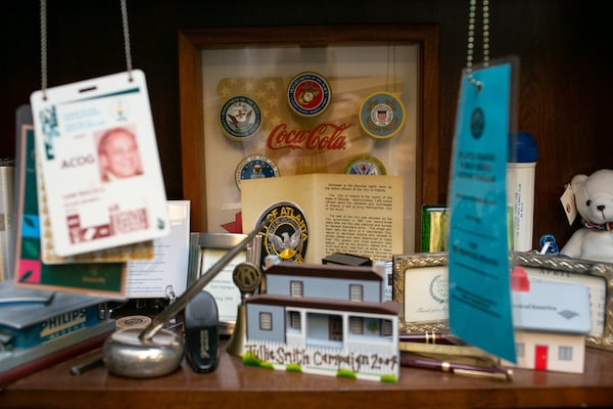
which one closer to camera, the white id badge seen at (99, 164) or the framed display case seen at (305, 110)?
Answer:
white id badge
Find the depth of the surface at (594, 49). Answer in meters. Leave out the unit.
Answer:
0.997
Tell which is farther away: the ceramic house model seen at (323, 322) or the white travel mug seen at (522, 190).
Answer:
white travel mug
Give the 3D distance separating the ceramic house model seen at (323, 322) and the white travel mug seen at (522, 190). Answer in meters. Leave out the unit.
Answer:
0.288
Give me the range from the camera to the surface at (501, 313). Answer in meters. Leave out the unit.
Answer:
0.757
Less than 1 m from the camera: is that where the black plastic object seen at (202, 332) is?
Answer:
yes
